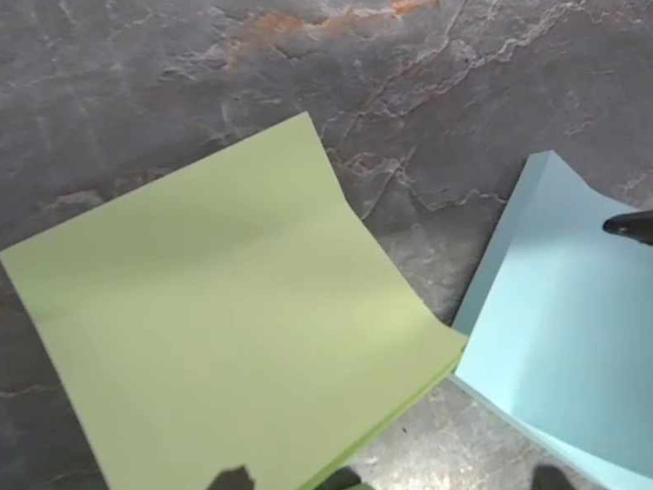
Quick one: tapping the green page at (239, 332) to move it farther from the thick light blue paper block at (600, 322). right or left side, as seen in the image?
right
To switch this shot from landscape to portrait, suppose you rotate it a quarter turn to the left, counterclockwise. Would the green page at (239, 332) then sit below or above the thick light blue paper block at (600, 322)?
below
